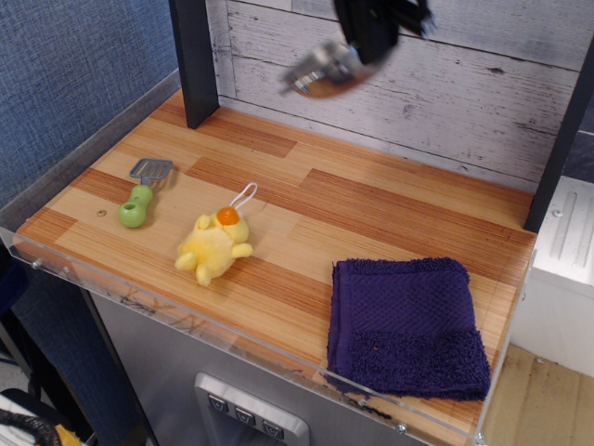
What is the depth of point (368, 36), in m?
0.337
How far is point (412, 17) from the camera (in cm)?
30.6
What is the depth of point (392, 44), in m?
0.359
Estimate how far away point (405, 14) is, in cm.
30.8
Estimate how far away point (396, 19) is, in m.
0.318
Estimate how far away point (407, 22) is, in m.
0.311
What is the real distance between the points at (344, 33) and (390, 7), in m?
0.051
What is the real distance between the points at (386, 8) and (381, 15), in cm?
0.6
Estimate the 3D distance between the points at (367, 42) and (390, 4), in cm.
3.2
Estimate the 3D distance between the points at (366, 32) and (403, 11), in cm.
3.2
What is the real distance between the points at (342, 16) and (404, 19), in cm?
5.0
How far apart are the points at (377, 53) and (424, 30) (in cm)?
4.5
